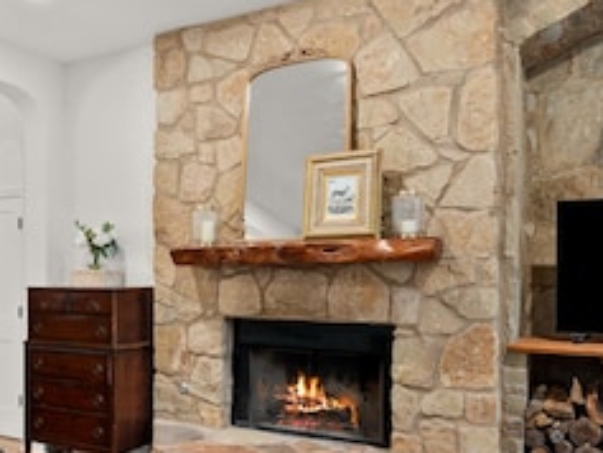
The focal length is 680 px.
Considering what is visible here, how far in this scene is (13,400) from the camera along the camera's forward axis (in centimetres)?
492

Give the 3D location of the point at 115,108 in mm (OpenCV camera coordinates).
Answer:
(-1277, -791, 4520)

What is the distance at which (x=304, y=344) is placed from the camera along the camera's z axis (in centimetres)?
386

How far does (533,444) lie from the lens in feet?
11.7

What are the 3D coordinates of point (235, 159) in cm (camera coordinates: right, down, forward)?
(-42, -38, 403)

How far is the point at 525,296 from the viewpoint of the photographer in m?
3.89

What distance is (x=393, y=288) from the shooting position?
3619 millimetres

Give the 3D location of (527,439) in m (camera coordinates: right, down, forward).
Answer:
(1.09, 1.07, 3.58)

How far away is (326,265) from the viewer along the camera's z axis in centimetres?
378

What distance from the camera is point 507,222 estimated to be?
357 centimetres

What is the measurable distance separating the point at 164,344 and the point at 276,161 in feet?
4.33

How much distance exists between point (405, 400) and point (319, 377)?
569 mm

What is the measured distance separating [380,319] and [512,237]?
29.5 inches

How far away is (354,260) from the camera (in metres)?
3.48

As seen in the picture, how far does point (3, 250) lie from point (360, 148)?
3.05 m

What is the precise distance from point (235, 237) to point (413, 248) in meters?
1.12

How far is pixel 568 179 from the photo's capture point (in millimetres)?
3925

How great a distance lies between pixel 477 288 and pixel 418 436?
2.58ft
